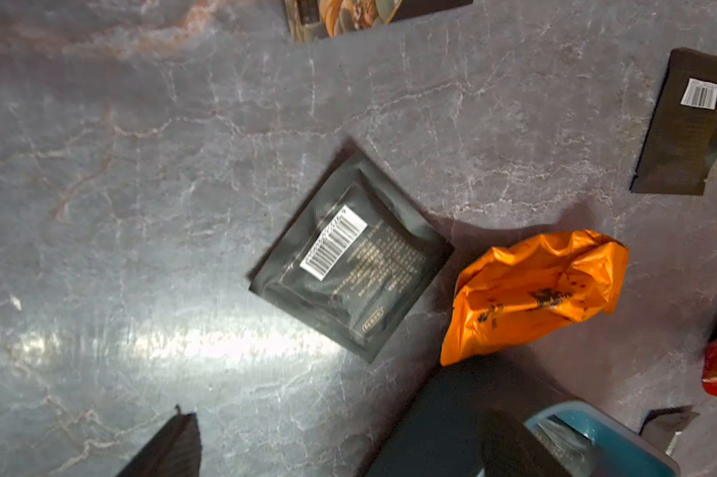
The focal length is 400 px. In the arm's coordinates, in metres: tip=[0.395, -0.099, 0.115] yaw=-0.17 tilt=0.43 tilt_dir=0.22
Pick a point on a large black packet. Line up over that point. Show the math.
Large black packet: pixel (359, 255)
Spot straight below the gripper: (253, 258)
Error right in the image: about 0.054 m
Error up in the image: about -0.007 m
Image right, in the arm's axes = (cos(yaw), sin(yaw)) = (cos(-0.17), sin(-0.17)) = (0.986, -0.169)
Image up, in the arm's axes = (-sin(yaw), cos(yaw)) = (0.169, 0.986)
Move = error right * image right + error up * image up = 0.054 * (0.986, -0.169) + (-0.007) * (0.169, 0.986) = (0.052, -0.016) m
Target = tip + move = (0.395, -0.099) + (0.052, -0.016) = (0.447, -0.115) m
Length of the move = sqrt(0.052^2 + (-0.016)^2) = 0.054 m
Lined up before moving (within 0.02 m)? 0.054 >= 0.02, so no
